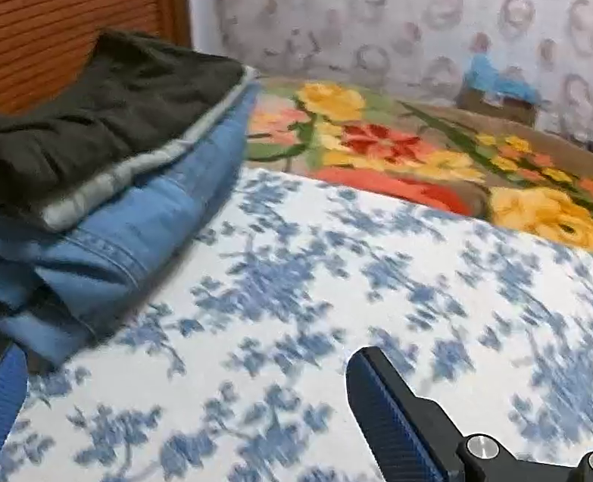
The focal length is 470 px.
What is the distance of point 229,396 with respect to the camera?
0.835ft

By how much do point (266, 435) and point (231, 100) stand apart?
0.249 meters

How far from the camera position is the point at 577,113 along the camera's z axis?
67.56 inches

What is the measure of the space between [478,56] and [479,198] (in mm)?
1148

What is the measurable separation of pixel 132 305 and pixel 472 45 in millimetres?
1930

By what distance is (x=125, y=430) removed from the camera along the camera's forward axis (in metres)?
0.229

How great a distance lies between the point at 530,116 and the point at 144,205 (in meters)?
1.771

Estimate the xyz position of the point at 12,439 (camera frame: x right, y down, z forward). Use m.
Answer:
(-0.152, 0.116, 0.209)

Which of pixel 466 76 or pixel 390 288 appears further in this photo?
pixel 466 76

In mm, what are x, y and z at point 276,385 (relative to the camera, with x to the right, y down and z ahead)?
(-10, 83, 263)

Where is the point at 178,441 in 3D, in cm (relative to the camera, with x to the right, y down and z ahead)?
(-5.9, 10.8, 22.8)

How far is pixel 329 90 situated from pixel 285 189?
1.032 meters

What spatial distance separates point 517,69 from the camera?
5.759ft

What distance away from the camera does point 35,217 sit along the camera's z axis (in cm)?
22.6

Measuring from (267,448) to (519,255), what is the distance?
0.867 ft

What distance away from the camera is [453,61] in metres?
1.858

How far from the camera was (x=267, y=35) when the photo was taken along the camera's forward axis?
82.05 inches

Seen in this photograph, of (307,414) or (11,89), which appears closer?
(307,414)

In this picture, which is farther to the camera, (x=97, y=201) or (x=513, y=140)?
(x=513, y=140)

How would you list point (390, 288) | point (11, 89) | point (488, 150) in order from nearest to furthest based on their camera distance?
point (390, 288)
point (11, 89)
point (488, 150)

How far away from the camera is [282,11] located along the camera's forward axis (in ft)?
6.501

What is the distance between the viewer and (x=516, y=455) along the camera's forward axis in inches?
8.96

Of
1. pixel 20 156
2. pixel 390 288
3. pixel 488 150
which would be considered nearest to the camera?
pixel 20 156
